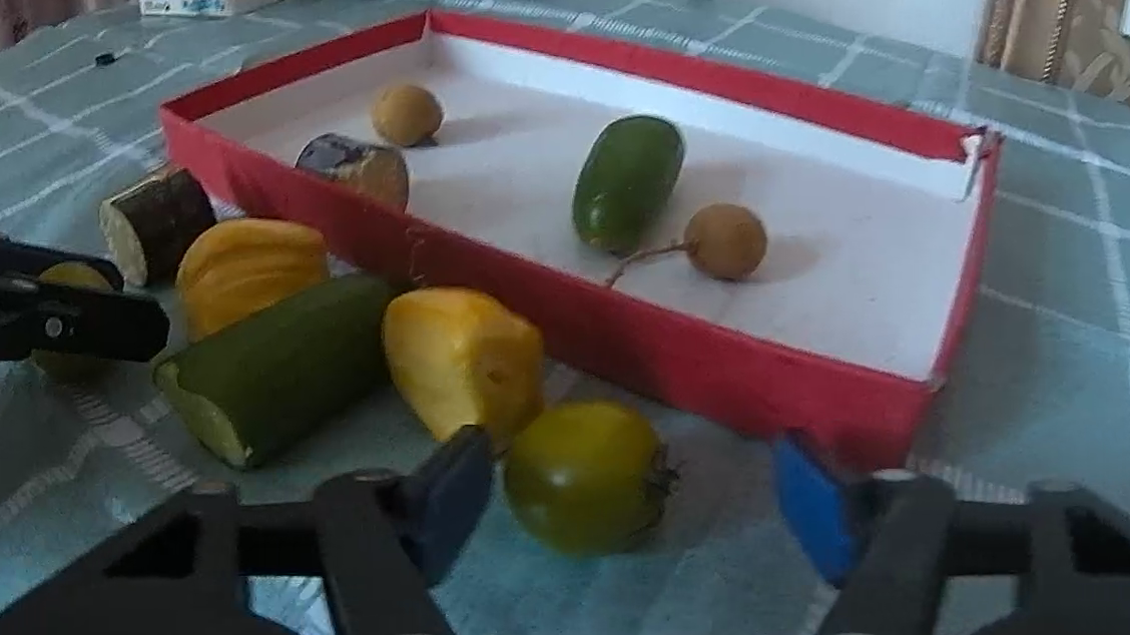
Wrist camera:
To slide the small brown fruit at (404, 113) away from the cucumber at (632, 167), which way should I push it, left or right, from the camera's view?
left

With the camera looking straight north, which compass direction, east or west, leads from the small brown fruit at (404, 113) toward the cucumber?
east

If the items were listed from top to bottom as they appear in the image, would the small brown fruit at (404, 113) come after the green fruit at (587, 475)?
no

